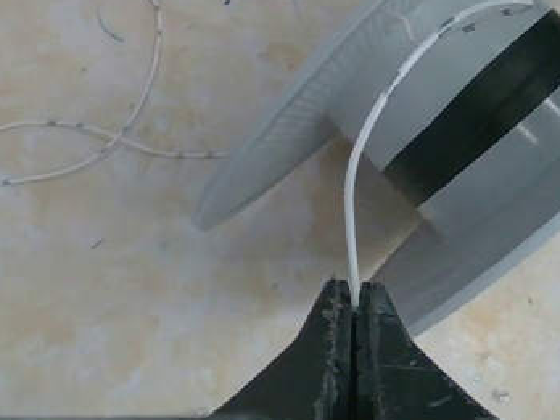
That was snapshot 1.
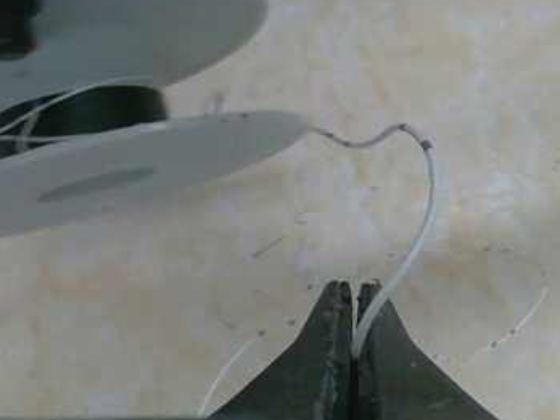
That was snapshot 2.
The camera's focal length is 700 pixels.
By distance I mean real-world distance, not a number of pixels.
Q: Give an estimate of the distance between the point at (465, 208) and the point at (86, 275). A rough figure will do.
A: Around 260 mm.
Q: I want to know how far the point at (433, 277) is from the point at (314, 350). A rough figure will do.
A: About 337 mm, straight-line.
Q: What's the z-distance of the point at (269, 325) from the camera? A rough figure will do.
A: Roughly 450 mm.
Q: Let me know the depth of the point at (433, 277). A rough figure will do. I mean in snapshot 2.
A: Somewhere near 431 mm.
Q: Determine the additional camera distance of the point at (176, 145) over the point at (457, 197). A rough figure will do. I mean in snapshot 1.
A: 131 mm behind.
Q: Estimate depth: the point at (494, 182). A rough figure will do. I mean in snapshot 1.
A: The camera is 203 mm from the point at (494, 182).
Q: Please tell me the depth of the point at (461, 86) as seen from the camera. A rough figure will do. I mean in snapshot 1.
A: I'd estimate 200 mm.
